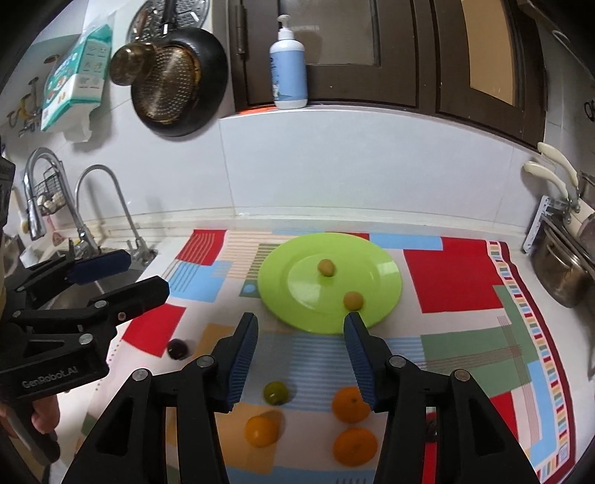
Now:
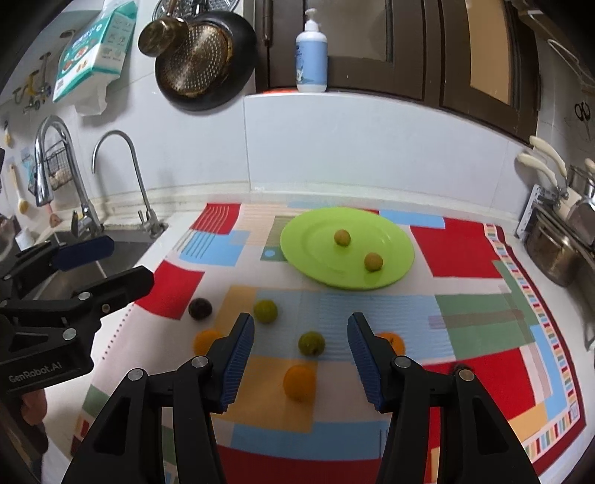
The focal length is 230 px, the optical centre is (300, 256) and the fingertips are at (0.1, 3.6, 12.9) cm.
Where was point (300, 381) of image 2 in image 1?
[264, 428]
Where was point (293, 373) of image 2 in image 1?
[257, 420]
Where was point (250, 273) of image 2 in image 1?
[228, 311]
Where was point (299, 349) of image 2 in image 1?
[265, 398]
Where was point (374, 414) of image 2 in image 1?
[334, 464]
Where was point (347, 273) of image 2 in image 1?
[324, 312]
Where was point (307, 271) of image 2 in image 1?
[281, 313]
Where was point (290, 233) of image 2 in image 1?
[271, 263]
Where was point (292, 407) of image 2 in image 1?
[254, 452]
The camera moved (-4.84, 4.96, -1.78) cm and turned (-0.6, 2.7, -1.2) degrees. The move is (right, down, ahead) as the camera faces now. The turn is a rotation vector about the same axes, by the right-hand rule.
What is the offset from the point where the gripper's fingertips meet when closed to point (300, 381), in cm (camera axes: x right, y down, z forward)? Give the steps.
Match in image 1: (264, 428)
Lens distortion: too large to triangulate
Estimated depth ≈ 18.1 cm
Right of the camera ≈ 0.0 cm
Down from the camera ≈ 11.1 cm
From the fingertips = (right, down, depth) − fingertips = (0.0, 11.1, 18.1) − (0.1, 3.6, 12.9) = (-0.1, 7.5, 5.2) cm
Would the fingertips close on that exact spot? no
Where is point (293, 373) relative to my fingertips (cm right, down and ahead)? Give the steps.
Match in image 1: (257, 420)
Lens distortion: too large to triangulate
Estimated depth ≈ 18.7 cm
Right of the camera ≈ -0.7 cm
Down from the camera ≈ 10.5 cm
From the fingertips = (right, down, depth) − fingertips = (-0.7, 10.5, 18.7) − (0.1, 3.6, 12.9) = (-0.8, 6.9, 5.8) cm
Would the fingertips close on that exact spot? no
